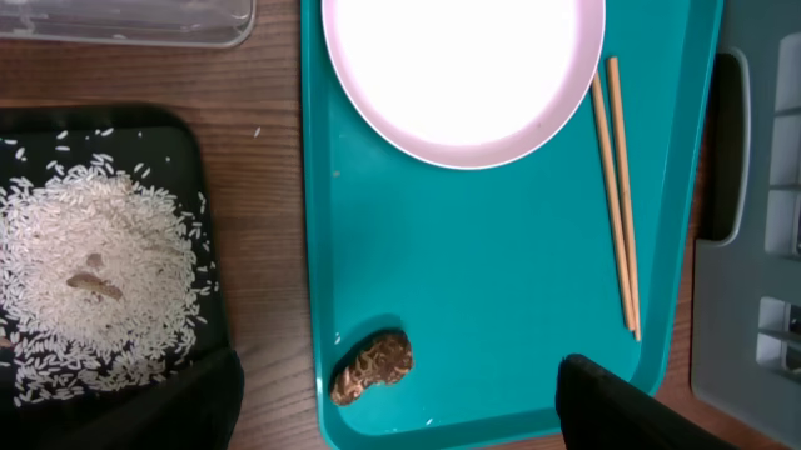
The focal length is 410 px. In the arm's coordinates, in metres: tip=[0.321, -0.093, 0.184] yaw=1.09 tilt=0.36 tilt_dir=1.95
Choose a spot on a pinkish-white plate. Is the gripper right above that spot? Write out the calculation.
Pinkish-white plate: at (466, 73)
Spot straight below the gripper: (331, 225)
Error right in the image ≈ 0.092 m
Error up in the image ≈ 0.103 m
Image right, in the arm's axes = (cos(yaw), sin(yaw)) = (cos(1.09), sin(1.09)) = (0.462, 0.887)
Image up, in the arm's axes = (-sin(yaw), cos(yaw)) = (-0.887, 0.462)
Move = error right × image right + error up × image up = 0.092 × (0.462, 0.887) + 0.103 × (-0.887, 0.462) = (-0.049, 0.129) m
Target = tip + move = (0.321, -0.093) + (-0.049, 0.129) = (0.272, 0.036) m
Distance to move = √((-0.049)² + 0.129²) = 0.138 m
Lined up (within 0.02 m)? 0.138 ≥ 0.02, so no
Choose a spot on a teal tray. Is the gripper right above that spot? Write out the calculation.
Teal tray: at (463, 256)
Spot straight below the gripper: (331, 225)
Error right in the image ≈ 0.098 m
Error up in the image ≈ -0.028 m
Image right, in the arm's axes = (cos(yaw), sin(yaw)) = (cos(1.09), sin(1.09)) = (0.462, 0.887)
Image up, in the arm's axes = (-sin(yaw), cos(yaw)) = (-0.887, 0.462)
Move = error right × image right + error up × image up = 0.098 × (0.462, 0.887) + (-0.028) × (-0.887, 0.462) = (0.070, 0.074) m
Target = tip + move = (0.321, -0.093) + (0.070, 0.074) = (0.391, -0.019) m
Distance to move = √(0.070² + 0.074²) = 0.102 m
Lined up (within 0.02 m)? 0.102 ≥ 0.02, so no
